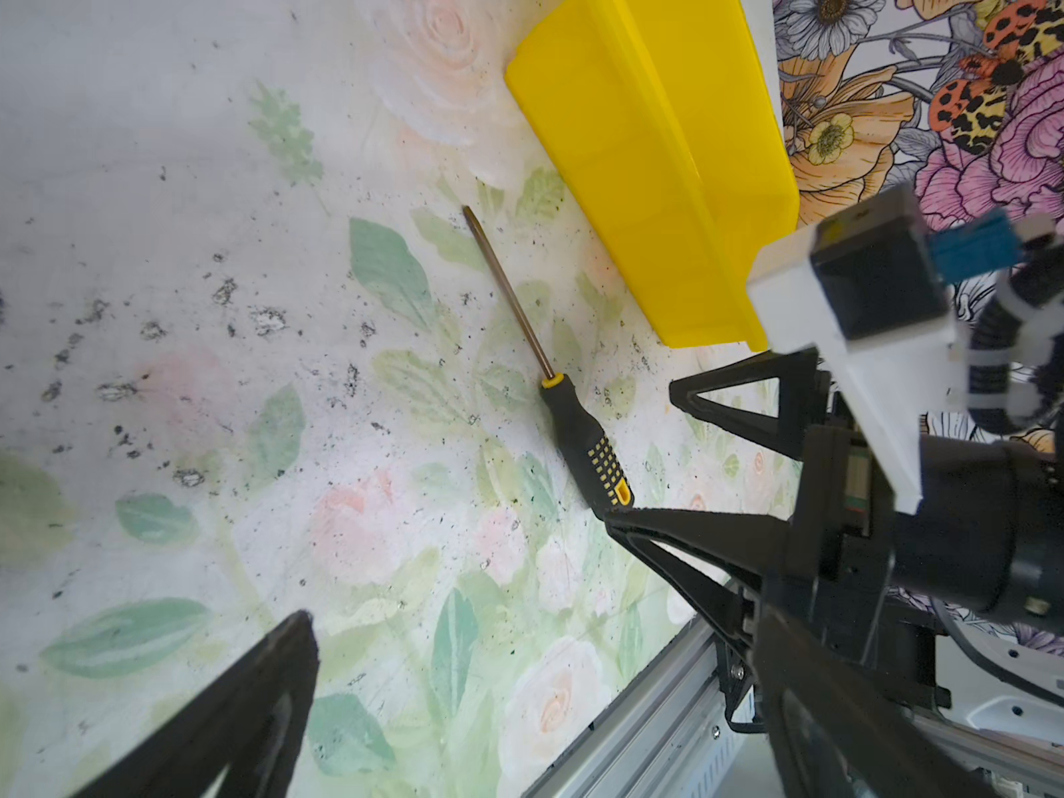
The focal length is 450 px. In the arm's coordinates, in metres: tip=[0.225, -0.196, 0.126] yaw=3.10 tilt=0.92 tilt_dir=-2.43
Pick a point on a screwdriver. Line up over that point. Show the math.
Screwdriver: at (583, 444)
Where the gripper would land: (332, 549)
Offset right in the image ≈ 0.136 m
Offset up in the image ≈ 0.038 m
Image right, in the arm's axes = (cos(yaw), sin(yaw)) = (cos(3.10), sin(3.10)) = (-0.999, 0.042)
Image up, in the arm's axes = (-sin(yaw), cos(yaw)) = (-0.042, -0.999)
Move = offset right · image right + offset up · image up = 0.136 · (-0.999, 0.042) + 0.038 · (-0.042, -0.999) = (-0.137, -0.032) m
Target = tip + move = (0.225, -0.196) + (-0.137, -0.032) = (0.088, -0.228) m
Distance to move = √((-0.137)² + (-0.032)²) = 0.141 m
Lined up before the move (within 0.02 m)? 0.141 ≥ 0.02, so no
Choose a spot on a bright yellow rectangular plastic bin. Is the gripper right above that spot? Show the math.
Bright yellow rectangular plastic bin: at (632, 78)
Where the gripper would land: (332, 549)
Offset right in the image ≈ 0.105 m
Offset up in the image ≈ 0.205 m
Image right, in the arm's axes = (cos(yaw), sin(yaw)) = (cos(3.10), sin(3.10)) = (-0.999, 0.042)
Image up, in the arm's axes = (-sin(yaw), cos(yaw)) = (-0.042, -0.999)
Move = offset right · image right + offset up · image up = 0.105 · (-0.999, 0.042) + 0.205 · (-0.042, -0.999) = (-0.114, -0.200) m
Target = tip + move = (0.225, -0.196) + (-0.114, -0.200) = (0.111, -0.396) m
Distance to move = √((-0.114)² + (-0.200)²) = 0.230 m
Lined up (within 0.02 m)? 0.230 ≥ 0.02, so no
